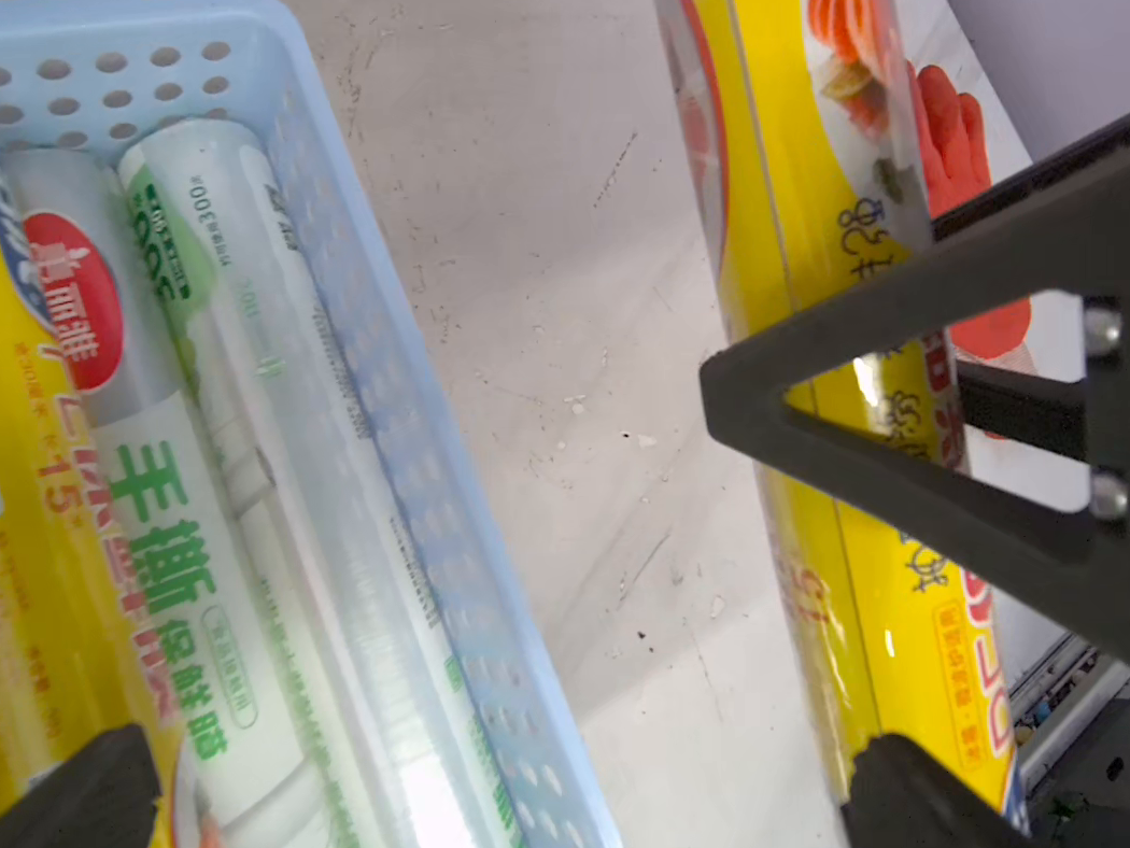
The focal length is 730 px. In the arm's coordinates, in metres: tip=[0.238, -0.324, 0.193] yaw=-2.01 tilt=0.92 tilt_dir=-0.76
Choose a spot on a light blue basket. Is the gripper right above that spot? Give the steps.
Light blue basket: pixel (80, 70)
Spot straight below the gripper: (332, 721)
Error right in the image: about -0.094 m
Error up in the image: about 0.162 m
Image right, in the arm's axes = (cos(yaw), sin(yaw)) = (cos(-2.01), sin(-2.01)) = (-0.425, -0.905)
Image up, in the arm's axes = (-sin(yaw), cos(yaw)) = (0.905, -0.425)
Move = error right * image right + error up * image up = -0.094 * (-0.425, -0.905) + 0.162 * (0.905, -0.425) = (0.187, 0.016) m
New position = tip + move = (0.238, -0.324) + (0.187, 0.016) = (0.425, -0.308) m
Distance to move = sqrt(0.187^2 + 0.016^2) = 0.188 m
Lined up (within 0.02 m)? 0.188 >= 0.02, so no
